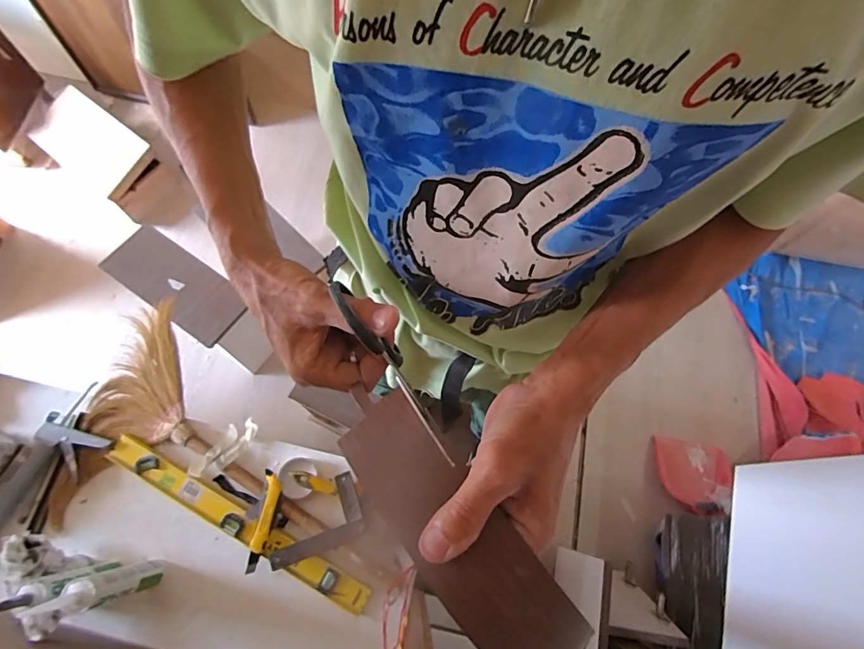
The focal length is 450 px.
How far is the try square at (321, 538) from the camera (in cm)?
88.0
